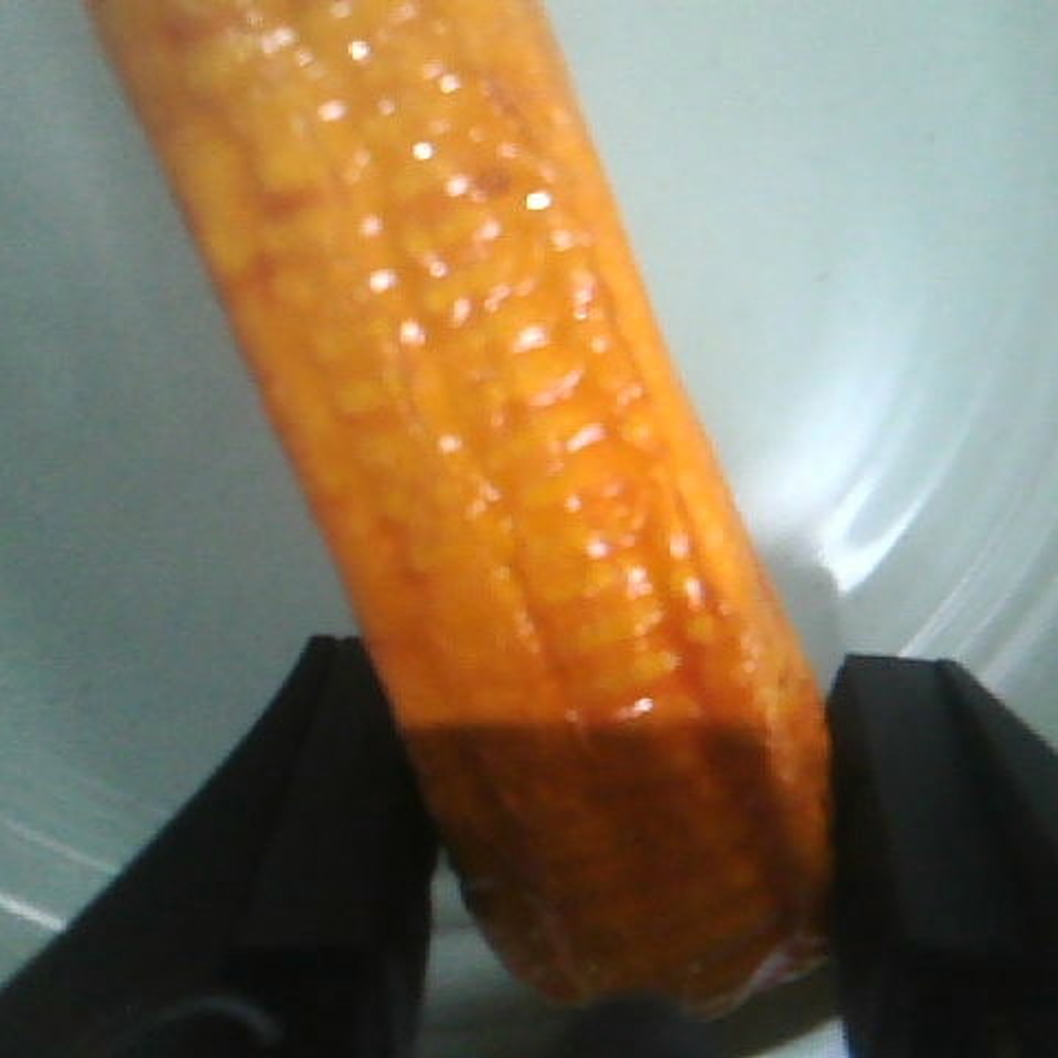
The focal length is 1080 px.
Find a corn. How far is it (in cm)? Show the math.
Position in the image: (382, 164)
Edges: (326, 538), (679, 388)
Size in pixels = sqrt((679 - 326)**2 + (538 - 388)**2) = 384 px
Real size ~ 3.1 cm
Distance from the camera = focal length * real size / size in pixels = 1080 * 3.1 / 384 = 8.7 cm
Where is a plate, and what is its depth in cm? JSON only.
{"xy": [995, 263], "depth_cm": 13.0}
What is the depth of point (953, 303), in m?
0.131
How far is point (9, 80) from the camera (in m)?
0.109
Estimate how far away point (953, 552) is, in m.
0.134
